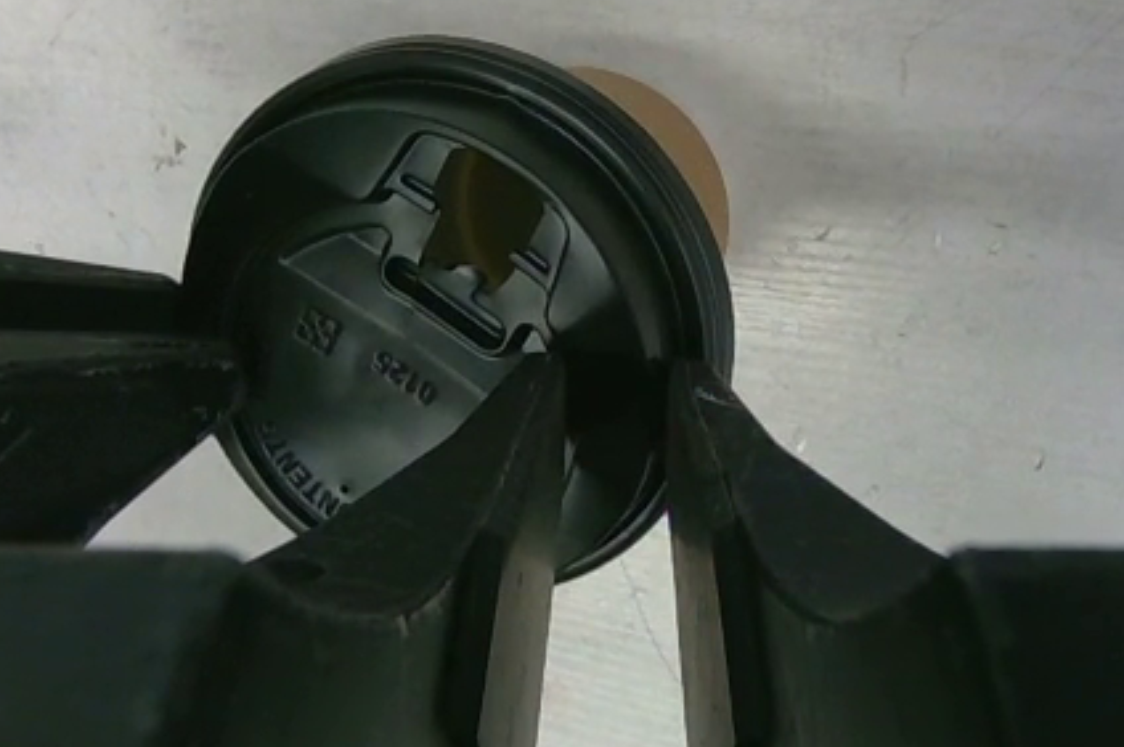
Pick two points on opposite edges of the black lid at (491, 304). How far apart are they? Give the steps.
Real size ~ 8.3 cm
Opposite edges: (192, 250), (730, 347)
Size in the image = sqrt((730 - 192)**2 + (347 - 250)**2) = 547 px
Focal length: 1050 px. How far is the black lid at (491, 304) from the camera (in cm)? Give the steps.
Depth = focal length * real size / size in the image = 1050 * 8.3 / 547 = 15.9 cm
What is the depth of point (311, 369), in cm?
16.0
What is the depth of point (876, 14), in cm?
21.8
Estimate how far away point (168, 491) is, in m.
0.307
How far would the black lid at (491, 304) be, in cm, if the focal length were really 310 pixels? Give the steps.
Depth = focal length * real size / size in the image = 310 * 8.3 / 547 = 4.7 cm
